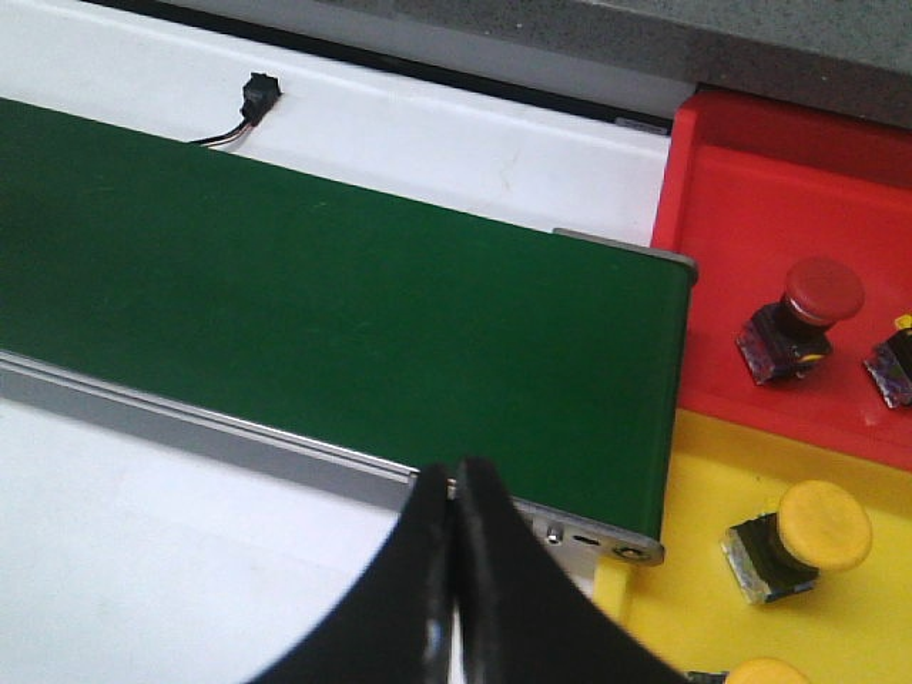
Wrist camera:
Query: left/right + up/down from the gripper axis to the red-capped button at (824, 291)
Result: To center the red-capped button at (824, 291) on the tool axis, the gripper moves 18.0 cm right and 3.6 cm down.
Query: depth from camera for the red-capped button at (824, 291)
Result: I'd say 35.0 cm.
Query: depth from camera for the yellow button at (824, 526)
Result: I'd say 28.9 cm.
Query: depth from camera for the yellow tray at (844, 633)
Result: I'd say 33.8 cm.
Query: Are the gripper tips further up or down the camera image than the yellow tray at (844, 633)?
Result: The gripper tips are further up in the camera image.
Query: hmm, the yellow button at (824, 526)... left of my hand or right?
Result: That's right.
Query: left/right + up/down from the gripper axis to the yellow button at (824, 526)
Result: In the gripper's frame, pointing the fingers straight at the yellow button at (824, 526) calls for a shift of 14.8 cm right and 10.8 cm down.
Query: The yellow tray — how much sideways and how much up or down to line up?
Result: Needs 18.3 cm right and 18.5 cm down to point at the yellow tray.
